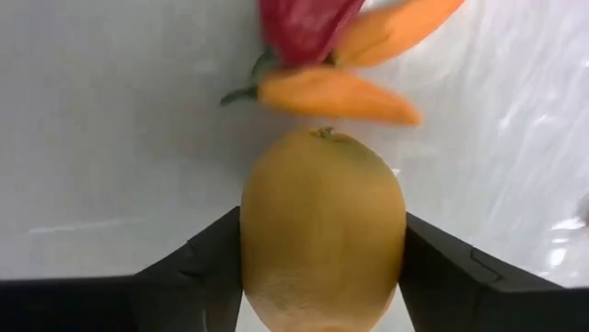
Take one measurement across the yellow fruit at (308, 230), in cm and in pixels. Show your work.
Physical size ≈ 4.6 cm
Edge pixels: (241, 230), (404, 230)
Size in pixels = 404 − 241 = 163 px
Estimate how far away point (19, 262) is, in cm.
12.4
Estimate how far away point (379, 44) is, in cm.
8.8
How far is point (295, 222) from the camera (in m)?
0.076
